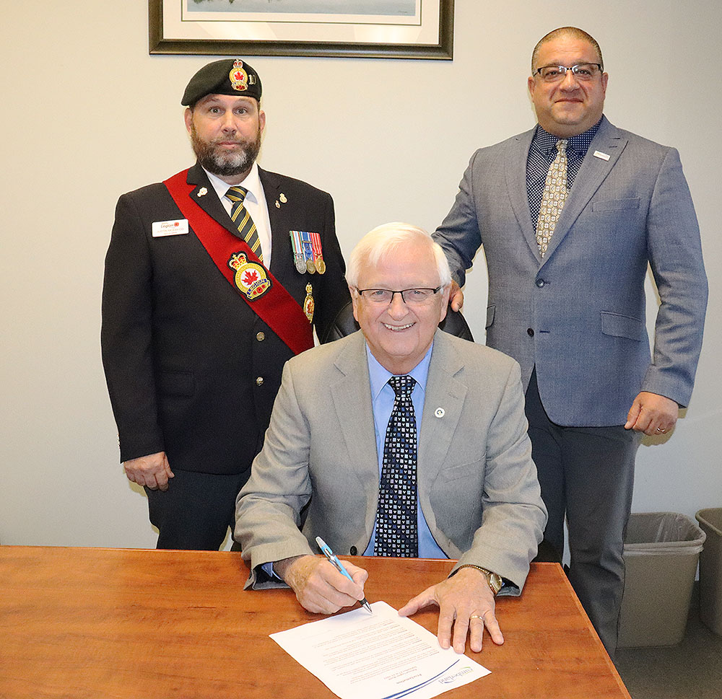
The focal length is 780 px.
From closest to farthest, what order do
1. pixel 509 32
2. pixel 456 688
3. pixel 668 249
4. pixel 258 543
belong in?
1. pixel 456 688
2. pixel 258 543
3. pixel 668 249
4. pixel 509 32

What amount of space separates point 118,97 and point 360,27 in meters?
0.97

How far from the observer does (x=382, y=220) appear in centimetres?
314

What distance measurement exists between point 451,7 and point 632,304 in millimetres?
1383

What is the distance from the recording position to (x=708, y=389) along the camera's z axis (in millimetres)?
3188

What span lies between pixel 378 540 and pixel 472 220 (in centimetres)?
120

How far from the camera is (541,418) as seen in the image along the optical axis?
2.34 meters

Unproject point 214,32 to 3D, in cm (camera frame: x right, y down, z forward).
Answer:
(-55, -119, 294)

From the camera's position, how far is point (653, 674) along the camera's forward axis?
272cm

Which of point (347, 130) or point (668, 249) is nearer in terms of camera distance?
point (668, 249)

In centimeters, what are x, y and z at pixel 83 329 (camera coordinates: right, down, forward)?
(-112, -8, 317)

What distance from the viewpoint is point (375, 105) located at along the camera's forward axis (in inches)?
119

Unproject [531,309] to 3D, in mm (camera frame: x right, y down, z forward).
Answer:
(497, -116, 2289)

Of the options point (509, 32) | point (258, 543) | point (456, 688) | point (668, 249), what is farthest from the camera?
point (509, 32)

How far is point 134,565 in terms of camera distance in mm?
1479

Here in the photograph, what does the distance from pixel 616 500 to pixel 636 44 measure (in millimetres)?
1777

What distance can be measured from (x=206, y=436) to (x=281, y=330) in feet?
1.21

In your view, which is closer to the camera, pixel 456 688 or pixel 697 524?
pixel 456 688

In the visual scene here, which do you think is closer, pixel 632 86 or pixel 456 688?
pixel 456 688

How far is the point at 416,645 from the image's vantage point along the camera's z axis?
1.20 metres

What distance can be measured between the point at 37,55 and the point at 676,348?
2.52 metres

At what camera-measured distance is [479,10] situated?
2.96 meters

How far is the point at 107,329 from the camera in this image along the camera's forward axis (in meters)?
2.18
